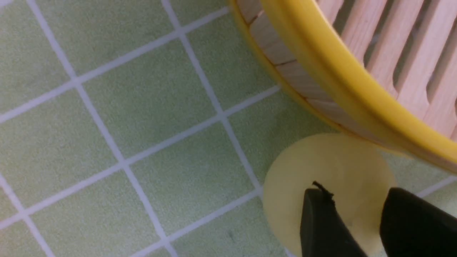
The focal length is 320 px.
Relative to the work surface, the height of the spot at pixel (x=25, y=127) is 0.0 inches.
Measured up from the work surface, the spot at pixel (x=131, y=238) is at 0.0 inches.
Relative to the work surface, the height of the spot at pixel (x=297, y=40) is 2.4 inches.
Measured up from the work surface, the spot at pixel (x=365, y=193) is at 1.1 inches.
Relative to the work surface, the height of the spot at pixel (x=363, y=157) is 0.8 inches.
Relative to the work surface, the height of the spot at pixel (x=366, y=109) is 2.5 inches.
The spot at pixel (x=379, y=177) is 1.0 inches above the work surface.
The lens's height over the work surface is 5.7 inches.
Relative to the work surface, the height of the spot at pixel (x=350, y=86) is 2.5 inches.
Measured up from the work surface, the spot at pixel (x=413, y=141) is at 2.5 inches.
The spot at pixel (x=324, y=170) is 0.7 inches above the work surface.
